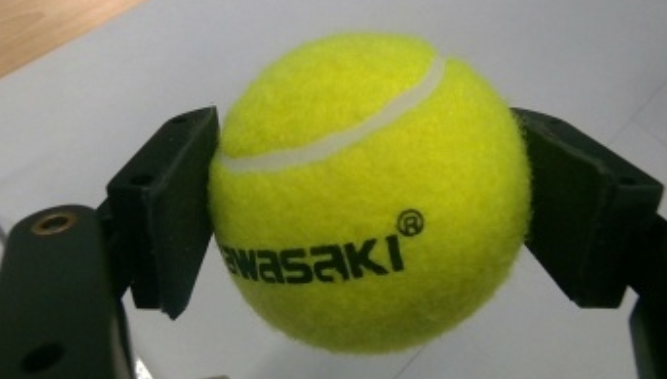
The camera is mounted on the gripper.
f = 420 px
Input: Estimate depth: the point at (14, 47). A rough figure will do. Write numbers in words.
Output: thirty-one centimetres
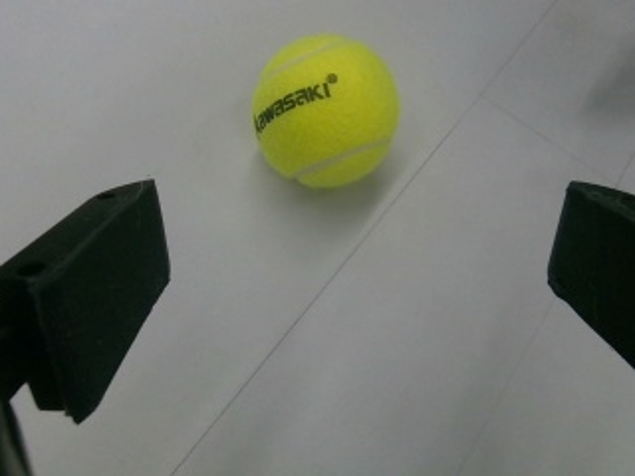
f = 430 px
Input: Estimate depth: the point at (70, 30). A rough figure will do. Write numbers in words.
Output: twenty-five centimetres
